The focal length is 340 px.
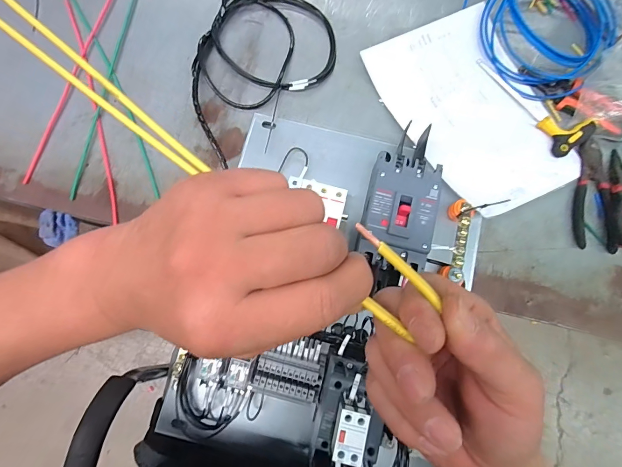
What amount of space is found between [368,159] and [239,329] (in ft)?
1.175

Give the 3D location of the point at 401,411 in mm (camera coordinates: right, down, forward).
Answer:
(46, 89, 178)

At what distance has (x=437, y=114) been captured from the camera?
481mm

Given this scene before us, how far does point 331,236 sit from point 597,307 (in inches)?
18.15

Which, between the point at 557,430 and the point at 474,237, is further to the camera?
the point at 557,430

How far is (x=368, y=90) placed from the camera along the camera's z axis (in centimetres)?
48.6

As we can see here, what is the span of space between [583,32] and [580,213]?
11.59 inches

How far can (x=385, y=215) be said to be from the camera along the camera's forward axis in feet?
1.235

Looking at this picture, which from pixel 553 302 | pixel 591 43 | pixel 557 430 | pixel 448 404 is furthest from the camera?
pixel 557 430

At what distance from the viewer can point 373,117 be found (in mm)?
480

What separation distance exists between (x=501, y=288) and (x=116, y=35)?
660mm

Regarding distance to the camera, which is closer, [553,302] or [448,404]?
[448,404]

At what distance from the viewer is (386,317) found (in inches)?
6.83

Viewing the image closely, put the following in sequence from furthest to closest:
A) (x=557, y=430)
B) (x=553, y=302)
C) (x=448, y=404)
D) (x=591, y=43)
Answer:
(x=557, y=430)
(x=591, y=43)
(x=553, y=302)
(x=448, y=404)

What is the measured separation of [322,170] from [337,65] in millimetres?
169

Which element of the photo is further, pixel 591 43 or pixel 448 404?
pixel 591 43

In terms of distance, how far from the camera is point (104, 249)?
186mm

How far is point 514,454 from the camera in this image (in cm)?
18.3

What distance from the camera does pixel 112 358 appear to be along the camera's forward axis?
1.018 m

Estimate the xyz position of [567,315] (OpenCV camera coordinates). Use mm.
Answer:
(320, 101, 433)

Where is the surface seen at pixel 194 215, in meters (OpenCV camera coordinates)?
(-0.049, -0.008, 0.145)

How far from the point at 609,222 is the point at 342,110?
37.9 centimetres

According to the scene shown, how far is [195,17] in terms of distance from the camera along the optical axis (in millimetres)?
515
